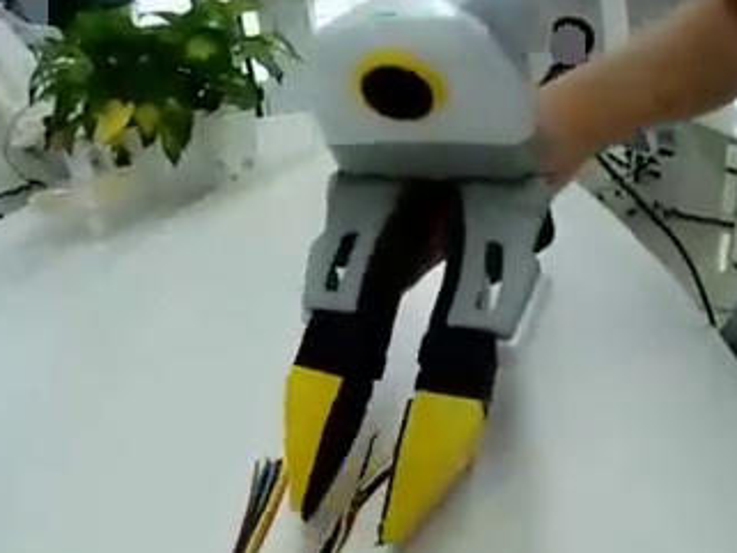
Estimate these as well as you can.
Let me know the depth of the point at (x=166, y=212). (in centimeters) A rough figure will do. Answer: 61 cm
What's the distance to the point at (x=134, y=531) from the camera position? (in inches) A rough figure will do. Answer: 6 in
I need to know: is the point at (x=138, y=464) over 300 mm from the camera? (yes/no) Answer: no
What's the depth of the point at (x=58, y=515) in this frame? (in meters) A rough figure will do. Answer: 0.17 m
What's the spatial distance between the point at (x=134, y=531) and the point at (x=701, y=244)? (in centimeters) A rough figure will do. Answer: 337 cm
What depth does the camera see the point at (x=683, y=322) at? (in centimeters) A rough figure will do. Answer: 29 cm
